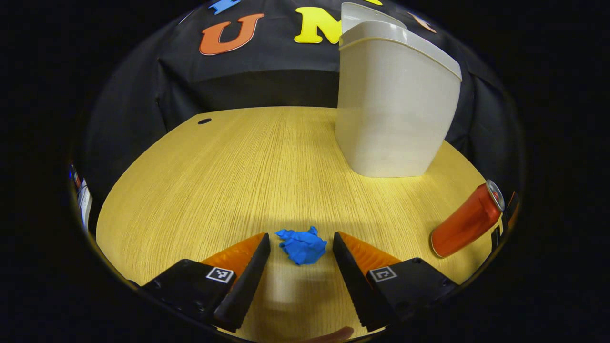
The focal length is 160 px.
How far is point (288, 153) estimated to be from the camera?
0.986 ft

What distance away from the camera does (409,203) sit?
7.94 inches

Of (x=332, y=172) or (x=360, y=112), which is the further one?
(x=332, y=172)

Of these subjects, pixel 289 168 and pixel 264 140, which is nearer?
pixel 289 168

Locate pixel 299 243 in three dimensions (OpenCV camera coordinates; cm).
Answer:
(-0.4, 7.6, 13.9)

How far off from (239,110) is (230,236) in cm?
56.7

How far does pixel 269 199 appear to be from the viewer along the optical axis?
0.204m

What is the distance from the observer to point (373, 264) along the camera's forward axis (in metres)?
0.084

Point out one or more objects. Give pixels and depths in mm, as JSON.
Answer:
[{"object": "garbage bin", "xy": [393, 102], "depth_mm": 147}, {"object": "bench", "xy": [228, 181], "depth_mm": 228}]

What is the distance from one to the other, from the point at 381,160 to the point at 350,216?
0.116m

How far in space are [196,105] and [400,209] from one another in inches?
32.54

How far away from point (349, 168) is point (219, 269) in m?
0.252

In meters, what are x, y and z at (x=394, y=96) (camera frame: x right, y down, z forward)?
(0.114, -0.114, 0.141)

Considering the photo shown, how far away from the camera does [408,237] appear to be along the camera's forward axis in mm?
154

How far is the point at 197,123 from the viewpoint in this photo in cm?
45.9

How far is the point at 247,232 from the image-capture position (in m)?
0.161

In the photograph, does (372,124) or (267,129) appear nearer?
(372,124)

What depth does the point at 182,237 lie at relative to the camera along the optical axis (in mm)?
138
